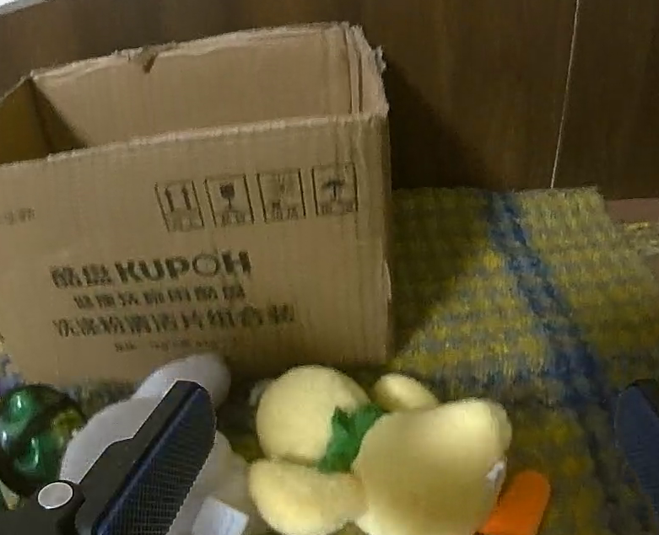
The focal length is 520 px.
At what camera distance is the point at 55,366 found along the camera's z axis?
0.916 ft

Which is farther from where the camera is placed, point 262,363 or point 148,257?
point 262,363

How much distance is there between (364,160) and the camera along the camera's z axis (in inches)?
7.84

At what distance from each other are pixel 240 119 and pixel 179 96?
0.045 m

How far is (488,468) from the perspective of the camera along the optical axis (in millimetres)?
175

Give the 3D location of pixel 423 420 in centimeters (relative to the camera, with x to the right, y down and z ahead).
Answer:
(3.5, 6.0, 19.3)

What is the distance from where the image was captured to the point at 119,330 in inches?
10.18

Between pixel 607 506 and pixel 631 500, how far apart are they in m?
0.013

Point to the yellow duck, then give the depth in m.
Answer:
[407,471], 0.181 m

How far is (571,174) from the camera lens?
1.276 ft

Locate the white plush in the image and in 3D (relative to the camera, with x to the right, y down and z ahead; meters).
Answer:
(205, 513), at (-0.050, 0.093, 0.179)

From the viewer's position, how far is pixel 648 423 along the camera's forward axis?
8.2 centimetres

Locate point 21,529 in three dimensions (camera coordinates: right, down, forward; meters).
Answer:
(-0.048, 0.039, 0.061)

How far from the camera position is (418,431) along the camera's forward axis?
189 mm

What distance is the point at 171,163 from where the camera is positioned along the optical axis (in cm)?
19.6

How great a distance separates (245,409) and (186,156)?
14.4 centimetres

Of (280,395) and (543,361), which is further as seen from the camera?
(543,361)

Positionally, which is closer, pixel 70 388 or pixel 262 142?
pixel 262 142

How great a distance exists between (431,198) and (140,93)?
228 mm
